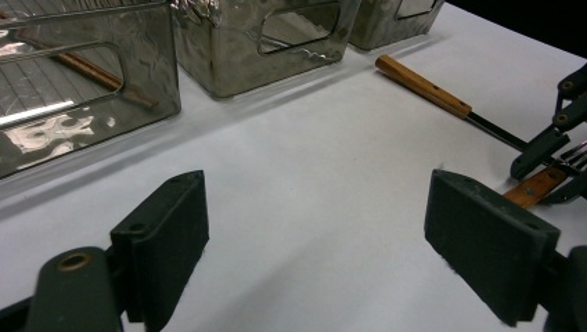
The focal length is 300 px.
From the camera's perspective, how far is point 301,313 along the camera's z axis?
0.134 m

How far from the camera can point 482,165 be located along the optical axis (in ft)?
0.751

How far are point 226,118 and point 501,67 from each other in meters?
0.351

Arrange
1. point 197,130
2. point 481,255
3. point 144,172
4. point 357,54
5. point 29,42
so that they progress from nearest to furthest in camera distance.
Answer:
point 481,255 → point 29,42 → point 144,172 → point 197,130 → point 357,54

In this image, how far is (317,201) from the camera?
7.06 inches

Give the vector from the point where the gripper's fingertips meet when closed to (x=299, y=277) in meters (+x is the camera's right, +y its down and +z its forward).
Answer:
(-0.007, 0.048, 0.033)

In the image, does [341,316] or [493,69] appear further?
[493,69]

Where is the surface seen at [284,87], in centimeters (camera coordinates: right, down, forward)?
(-0.6, -6.6, 25.5)

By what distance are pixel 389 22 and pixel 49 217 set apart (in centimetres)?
33.1

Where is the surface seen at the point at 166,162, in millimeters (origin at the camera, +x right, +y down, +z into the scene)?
(-75, -2, 180)

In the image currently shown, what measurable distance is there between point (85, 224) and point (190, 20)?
0.469ft

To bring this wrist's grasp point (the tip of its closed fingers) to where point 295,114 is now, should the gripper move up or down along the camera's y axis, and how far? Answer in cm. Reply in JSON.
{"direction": "up", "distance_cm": 4.7}

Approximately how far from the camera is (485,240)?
74mm

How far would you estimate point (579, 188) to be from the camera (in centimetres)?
18.5

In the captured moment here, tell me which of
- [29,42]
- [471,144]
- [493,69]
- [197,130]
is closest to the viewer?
[29,42]

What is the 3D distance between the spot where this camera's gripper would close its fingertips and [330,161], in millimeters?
93

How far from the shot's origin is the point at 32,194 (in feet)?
0.497

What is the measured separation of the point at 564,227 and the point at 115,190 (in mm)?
279

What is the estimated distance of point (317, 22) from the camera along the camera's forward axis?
240 millimetres

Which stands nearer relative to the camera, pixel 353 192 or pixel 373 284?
pixel 373 284

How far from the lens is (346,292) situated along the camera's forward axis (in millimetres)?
144

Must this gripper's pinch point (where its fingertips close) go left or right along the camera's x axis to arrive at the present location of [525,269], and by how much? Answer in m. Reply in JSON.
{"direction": "right", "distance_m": 0.040}

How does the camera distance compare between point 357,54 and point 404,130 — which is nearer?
point 404,130

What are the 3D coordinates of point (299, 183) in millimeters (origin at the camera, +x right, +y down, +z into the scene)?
(5, 11, 187)

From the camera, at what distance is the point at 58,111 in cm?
15.1

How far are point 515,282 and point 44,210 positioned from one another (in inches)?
7.48

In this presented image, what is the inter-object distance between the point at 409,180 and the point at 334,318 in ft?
0.359
